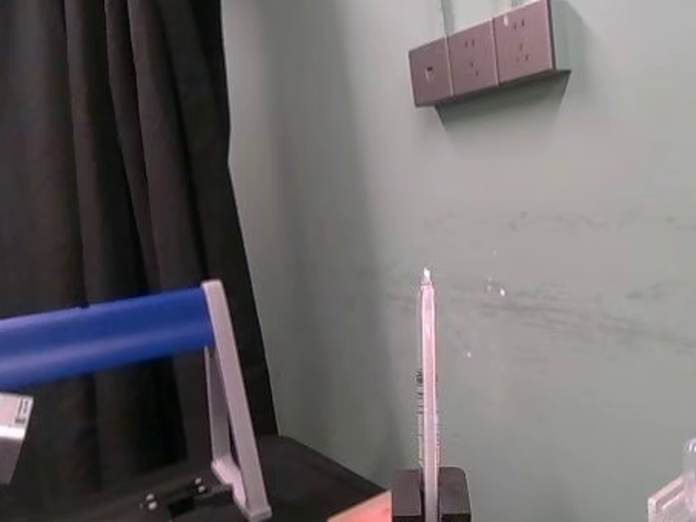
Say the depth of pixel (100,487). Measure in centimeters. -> approximately 118.7 cm
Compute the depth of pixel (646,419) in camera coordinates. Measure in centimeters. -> approximately 71.1 cm
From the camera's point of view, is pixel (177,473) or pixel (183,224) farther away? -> pixel (183,224)
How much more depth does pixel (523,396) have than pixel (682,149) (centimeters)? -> approximately 24.8 cm
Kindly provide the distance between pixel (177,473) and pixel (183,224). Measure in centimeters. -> approximately 40.0 cm
